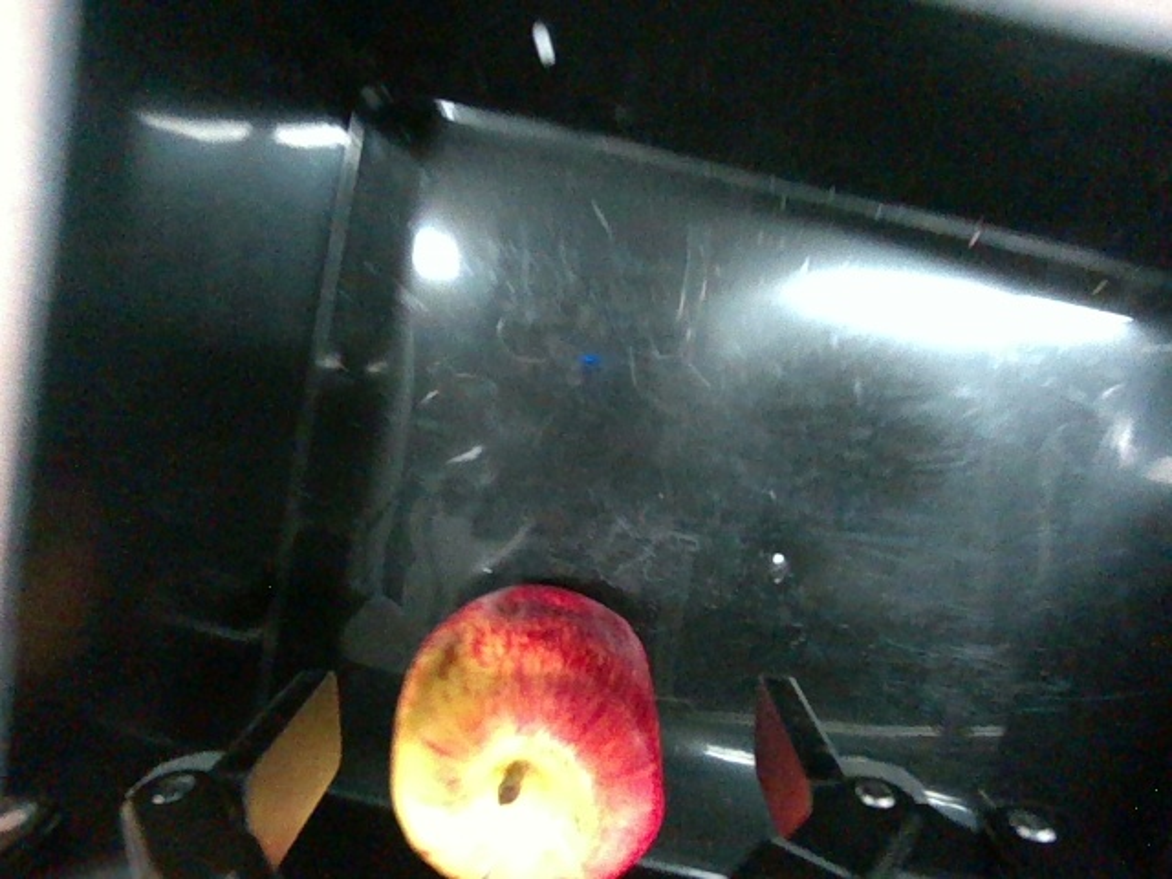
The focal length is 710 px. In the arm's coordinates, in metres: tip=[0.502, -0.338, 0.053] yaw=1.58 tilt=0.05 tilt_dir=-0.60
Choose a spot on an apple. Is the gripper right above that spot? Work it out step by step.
Apple: pixel (530, 729)
Where the gripper would land: (547, 715)
Offset right in the picture ≈ -0.003 m
Offset up in the picture ≈ 0.000 m
Picture right, in the arm's axes = (cos(yaw), sin(yaw)) = (cos(1.58), sin(1.58)) = (-0.009, 1.000)
Picture up, in the arm's axes = (-sin(yaw), cos(yaw)) = (-1.000, -0.009)
Move = offset right × picture right + offset up × picture up = -0.003 × (-0.009, 1.000) + 0.000 × (-1.000, -0.009) = (0.000, -0.003) m
Goal = tip + move = (0.502, -0.338) + (0.000, -0.003) = (0.502, -0.341) m
Distance to move = √(0.000² + (-0.003)²) = 0.003 m
Lined up (within 0.02 m)? 0.003 < 0.02, so yes
